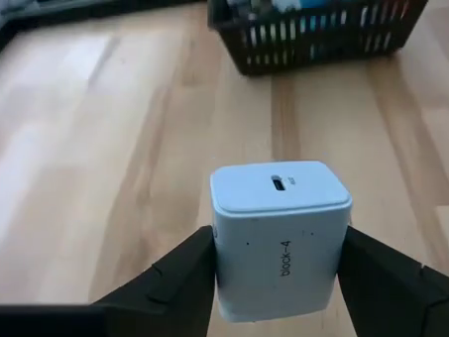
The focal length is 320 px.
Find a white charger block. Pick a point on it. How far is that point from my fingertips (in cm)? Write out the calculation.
Where the fingertips would meet: at (279, 237), depth ≈ 11.0 cm
White charger block: at (276, 238), depth ≈ 8.4 cm
Ahead = object depth - fingertip depth = 8.4 - 11.0 = -2.6 cm
Right of the fingertips ≈ -0.3 cm
Down from the fingertips ≈ -0.4 cm
Distance = √(ahead² + right² + down²) = √((-2.6)² + (-0.3)² + (-0.4)²) = 2.6 cm
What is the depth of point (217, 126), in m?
0.234
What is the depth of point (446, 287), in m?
0.064
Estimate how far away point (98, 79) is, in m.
0.298
